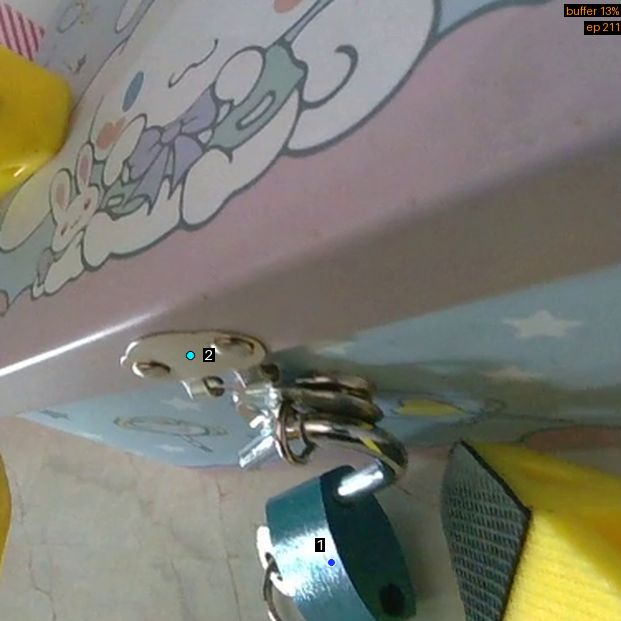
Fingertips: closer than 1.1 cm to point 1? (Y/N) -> N
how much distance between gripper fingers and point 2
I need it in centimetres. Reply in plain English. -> Point 2 is located 2.5 cm from the end effector's fingertips.
